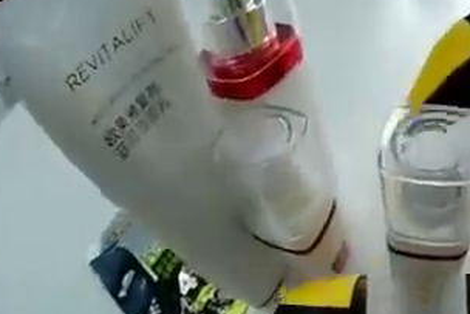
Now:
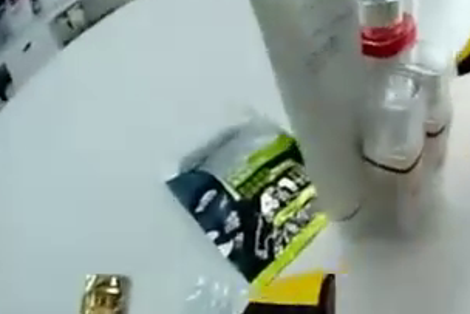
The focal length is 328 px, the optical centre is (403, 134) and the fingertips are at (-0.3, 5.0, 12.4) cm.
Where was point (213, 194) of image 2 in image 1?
[132, 276]
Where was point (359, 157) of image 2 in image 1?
[248, 235]
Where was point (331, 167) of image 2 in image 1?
[213, 259]
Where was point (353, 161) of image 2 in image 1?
[243, 241]
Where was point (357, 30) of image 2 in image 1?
[200, 65]
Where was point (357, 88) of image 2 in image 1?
[212, 153]
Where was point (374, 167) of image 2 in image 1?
[271, 248]
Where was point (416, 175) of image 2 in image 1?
[328, 250]
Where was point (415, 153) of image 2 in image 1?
[316, 226]
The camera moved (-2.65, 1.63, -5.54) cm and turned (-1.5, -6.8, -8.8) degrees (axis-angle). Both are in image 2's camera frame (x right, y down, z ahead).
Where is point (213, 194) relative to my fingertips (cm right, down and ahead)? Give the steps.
Same point in image 1: (132, 276)
Lens distortion: too large to triangulate
Depth ≈ 23.8 cm
Right of the camera ≈ -16.0 cm
Down from the camera ≈ 5.0 cm
From the fingertips = (right, down, depth) - fingertips = (-16.0, 5.0, 23.8) - (-0.3, 5.0, 12.4) = (-15.7, 0.0, 11.4) cm
Would closing now pinch that exact spot? no
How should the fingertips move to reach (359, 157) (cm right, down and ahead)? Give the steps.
Same point in image 1: (248, 235)
Lens distortion: too large to triangulate
Depth ≈ 16.6 cm
Right of the camera = (x - centre x) · depth / focal length = (359 - 403) · 16.6 / 328 = -2.2 cm
Down from the camera = (y - centre y) · depth / focal length = (157 - 134) · 16.6 / 328 = 1.2 cm
From the fingertips = (right, down, depth) - fingertips = (-2.2, 1.2, 16.6) - (-0.3, 5.0, 12.4) = (-1.9, -3.8, 4.2) cm
Would closing now pinch that exact spot? no
